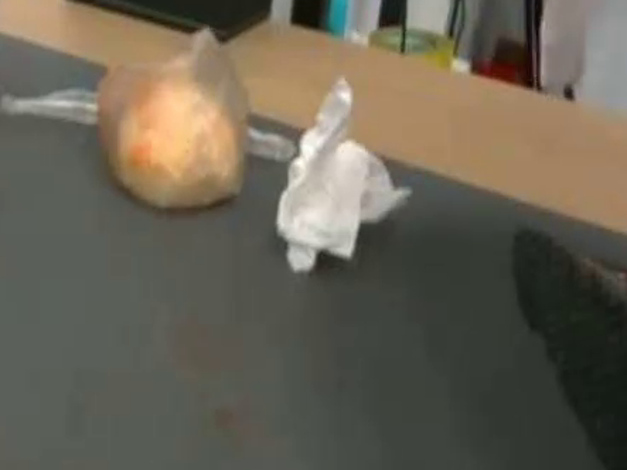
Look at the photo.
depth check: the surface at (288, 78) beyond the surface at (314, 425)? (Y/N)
Y
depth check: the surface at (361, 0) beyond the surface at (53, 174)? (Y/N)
Y
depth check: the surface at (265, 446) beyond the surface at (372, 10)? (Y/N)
N
